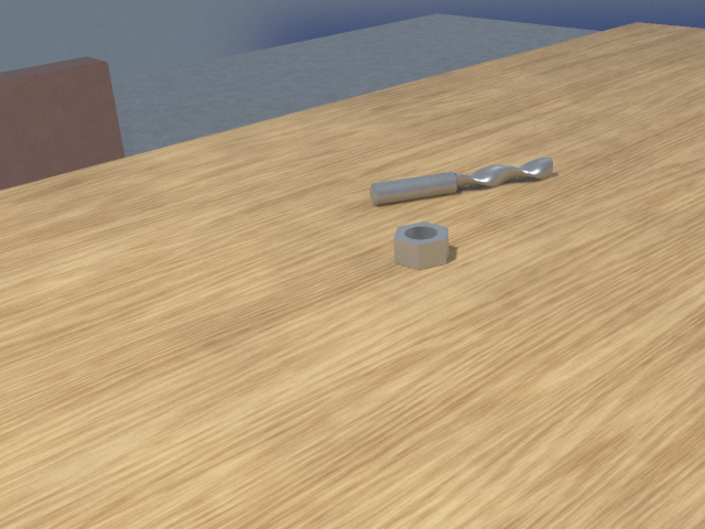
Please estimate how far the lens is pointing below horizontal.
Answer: Approx. 25°.
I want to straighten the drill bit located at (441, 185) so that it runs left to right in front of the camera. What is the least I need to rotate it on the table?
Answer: Approx. 16°.
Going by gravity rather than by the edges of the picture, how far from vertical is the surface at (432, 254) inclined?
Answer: Approx. 0°.
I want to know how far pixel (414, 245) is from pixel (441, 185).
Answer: Approx. 2.9 inches.
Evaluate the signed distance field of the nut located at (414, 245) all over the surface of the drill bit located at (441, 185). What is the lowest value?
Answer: Approx. 1.8 inches.
